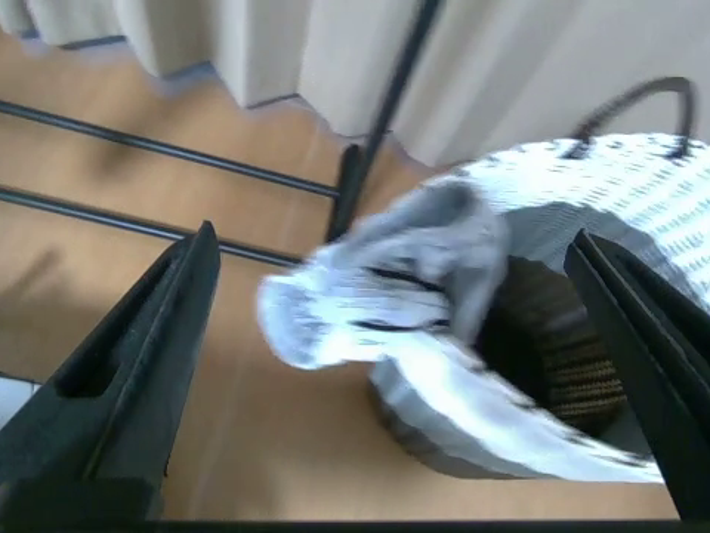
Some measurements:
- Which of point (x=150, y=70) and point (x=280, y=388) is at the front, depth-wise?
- Point (x=280, y=388)
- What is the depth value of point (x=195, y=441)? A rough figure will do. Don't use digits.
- Sixty-nine centimetres
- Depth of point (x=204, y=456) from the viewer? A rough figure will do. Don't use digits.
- Sixty-eight centimetres
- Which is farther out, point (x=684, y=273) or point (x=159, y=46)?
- Point (x=159, y=46)
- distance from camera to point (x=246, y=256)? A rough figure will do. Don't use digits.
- Seventy-nine centimetres
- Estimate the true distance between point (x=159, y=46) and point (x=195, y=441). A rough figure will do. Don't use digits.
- Sixty-seven centimetres
